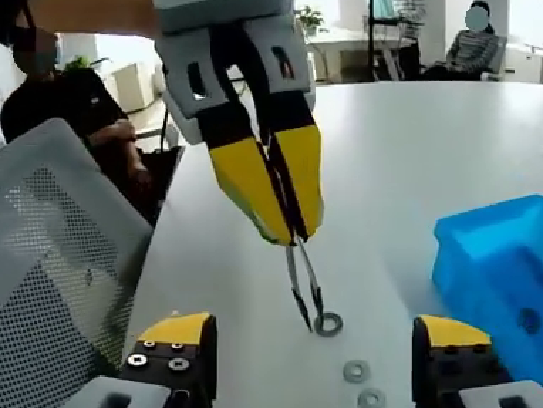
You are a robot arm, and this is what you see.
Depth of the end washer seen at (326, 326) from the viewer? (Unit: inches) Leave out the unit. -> 7.4
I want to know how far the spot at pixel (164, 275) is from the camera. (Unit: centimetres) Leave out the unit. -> 24.7
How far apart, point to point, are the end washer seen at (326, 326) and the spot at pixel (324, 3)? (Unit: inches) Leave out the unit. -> 165.2
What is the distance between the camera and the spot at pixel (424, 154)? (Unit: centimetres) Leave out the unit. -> 36.2
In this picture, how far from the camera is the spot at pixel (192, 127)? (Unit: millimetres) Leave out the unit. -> 133
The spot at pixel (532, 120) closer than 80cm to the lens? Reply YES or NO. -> YES
